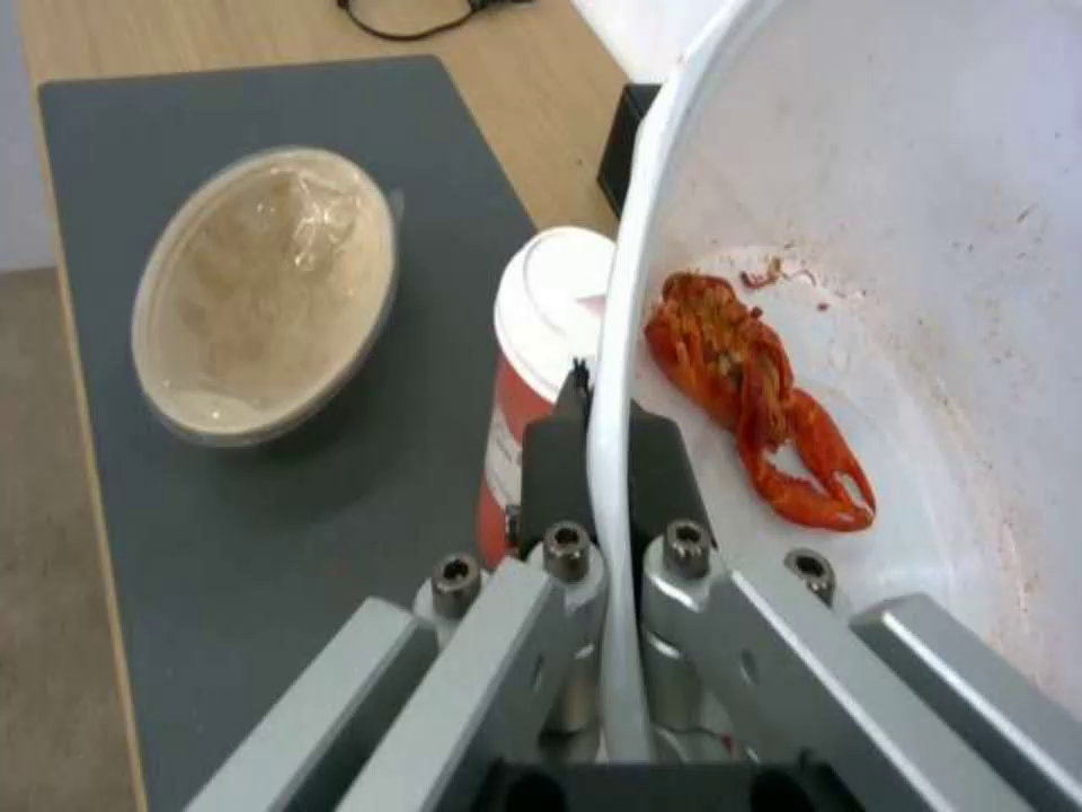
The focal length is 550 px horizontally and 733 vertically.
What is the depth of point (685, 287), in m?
0.179
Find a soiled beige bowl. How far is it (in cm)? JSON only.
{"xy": [268, 277], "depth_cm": 42.9}
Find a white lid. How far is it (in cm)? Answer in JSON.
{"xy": [550, 300], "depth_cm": 26.5}
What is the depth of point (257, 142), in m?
0.535
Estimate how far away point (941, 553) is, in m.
0.189
